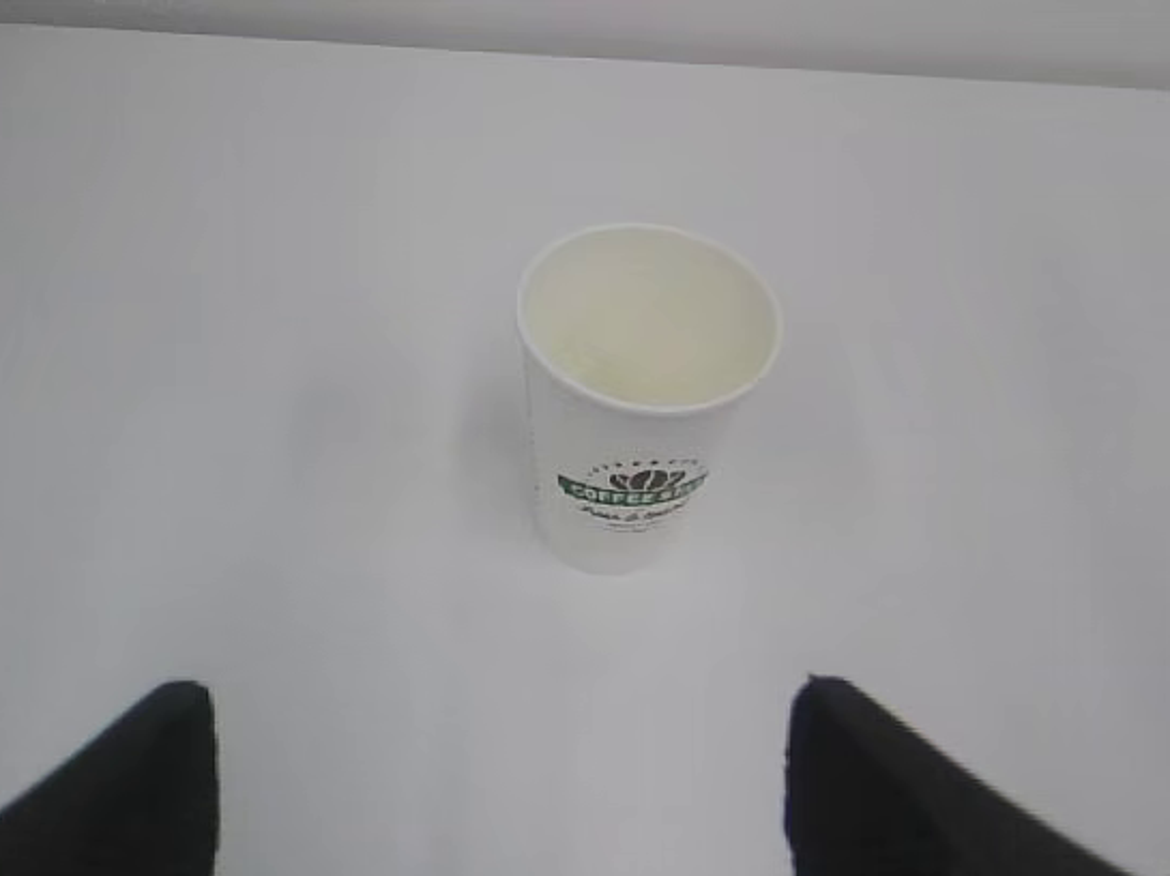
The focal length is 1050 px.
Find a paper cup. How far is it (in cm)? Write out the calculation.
Location: (647, 327)
Opposite edges: (640, 227), (670, 537)
Apparent size = sqrt((670 - 640)**2 + (537 - 227)**2) = 311 px
True size ~ 11.7 cm
Depth = focal length * true size / apparent size = 1050 * 11.7 / 311 = 39.5 cm
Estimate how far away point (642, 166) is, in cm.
60.2
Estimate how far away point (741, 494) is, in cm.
45.4
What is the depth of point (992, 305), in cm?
53.7
